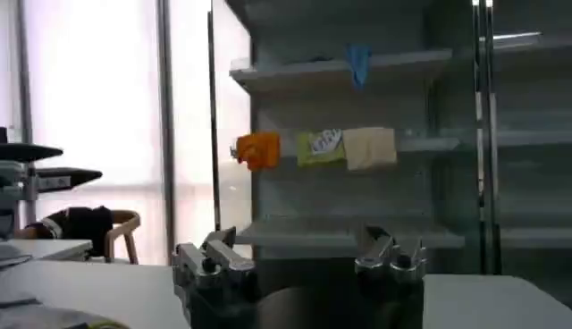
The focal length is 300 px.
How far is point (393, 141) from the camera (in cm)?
112.2
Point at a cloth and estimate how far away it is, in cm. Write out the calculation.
Position in the image: (368, 142)
Edges: (345, 150), (394, 145)
Size in the image = √((394 - 345)² + (150 - 145)²) = 49 px
Physical size ≈ 18.4 cm
Depth = focal length × physical size / size in the image = 300 × 18.4 / 49 = 112.7 cm
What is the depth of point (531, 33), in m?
1.084
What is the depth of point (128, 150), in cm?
208.9
